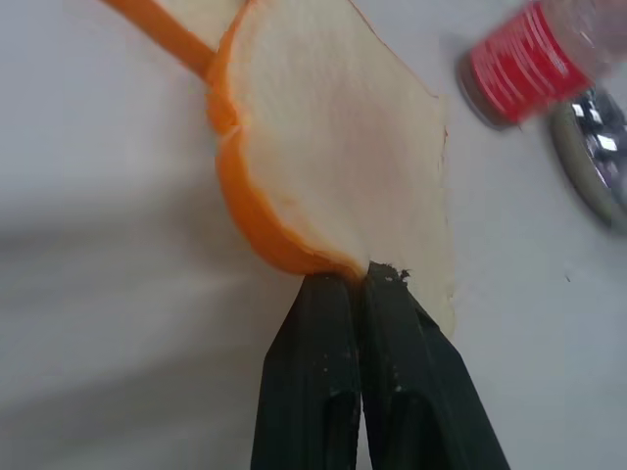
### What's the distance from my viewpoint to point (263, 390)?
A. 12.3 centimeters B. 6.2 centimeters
B

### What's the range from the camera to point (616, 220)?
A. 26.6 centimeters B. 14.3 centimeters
A

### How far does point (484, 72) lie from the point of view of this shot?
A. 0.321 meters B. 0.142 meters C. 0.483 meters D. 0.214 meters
D

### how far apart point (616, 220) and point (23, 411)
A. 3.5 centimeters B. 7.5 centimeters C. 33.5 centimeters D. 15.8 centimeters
C

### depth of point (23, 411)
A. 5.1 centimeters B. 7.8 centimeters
B

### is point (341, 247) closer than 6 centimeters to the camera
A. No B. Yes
A

